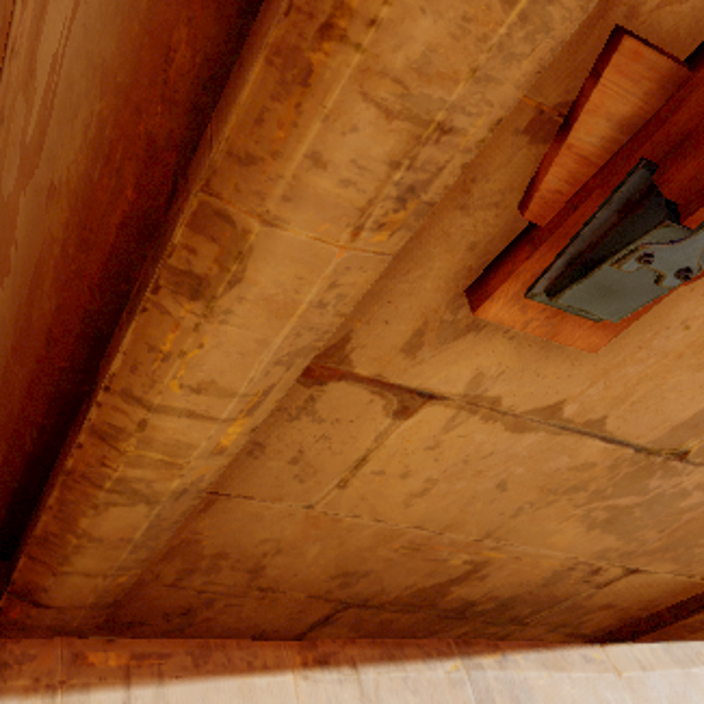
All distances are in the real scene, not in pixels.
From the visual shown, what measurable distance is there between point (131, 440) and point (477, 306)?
0.78 metres

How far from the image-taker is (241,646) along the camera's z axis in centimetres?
183

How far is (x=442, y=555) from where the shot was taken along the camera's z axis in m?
2.39

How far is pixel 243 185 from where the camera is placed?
101 centimetres

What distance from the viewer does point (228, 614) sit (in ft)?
8.65

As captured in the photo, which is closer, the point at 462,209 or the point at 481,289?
the point at 462,209

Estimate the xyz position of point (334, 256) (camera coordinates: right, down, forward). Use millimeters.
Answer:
(-34, -156, 1125)

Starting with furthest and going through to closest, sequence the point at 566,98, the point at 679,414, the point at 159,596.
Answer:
the point at 159,596
the point at 679,414
the point at 566,98

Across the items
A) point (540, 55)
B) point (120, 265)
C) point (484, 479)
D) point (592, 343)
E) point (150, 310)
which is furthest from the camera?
point (484, 479)

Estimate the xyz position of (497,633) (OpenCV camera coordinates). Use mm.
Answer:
(593, 1195, 3101)

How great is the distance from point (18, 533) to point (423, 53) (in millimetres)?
2392

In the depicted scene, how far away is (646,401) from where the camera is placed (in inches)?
70.3

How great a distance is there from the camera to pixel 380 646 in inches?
81.3

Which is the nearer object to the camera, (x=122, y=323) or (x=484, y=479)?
(x=122, y=323)

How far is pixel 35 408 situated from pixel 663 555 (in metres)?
2.16

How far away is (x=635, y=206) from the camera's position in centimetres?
116

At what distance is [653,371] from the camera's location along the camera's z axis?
1.69 metres

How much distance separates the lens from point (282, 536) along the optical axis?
84.9 inches

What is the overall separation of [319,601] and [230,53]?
203cm

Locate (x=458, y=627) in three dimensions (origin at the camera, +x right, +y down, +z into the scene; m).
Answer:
(0.42, 1.13, 2.99)

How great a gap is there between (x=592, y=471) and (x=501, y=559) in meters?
0.60

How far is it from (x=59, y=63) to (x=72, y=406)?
0.94 m

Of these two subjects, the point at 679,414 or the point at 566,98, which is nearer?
the point at 566,98
